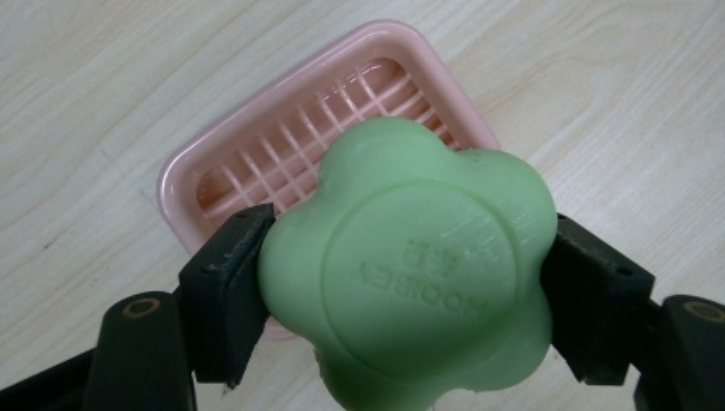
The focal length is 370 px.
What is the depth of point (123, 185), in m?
0.17
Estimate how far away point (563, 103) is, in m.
0.18
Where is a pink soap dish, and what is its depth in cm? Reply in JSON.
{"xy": [245, 166], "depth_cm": 15.8}
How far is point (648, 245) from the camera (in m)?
0.18
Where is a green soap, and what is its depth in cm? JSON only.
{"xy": [400, 261], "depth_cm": 6.9}
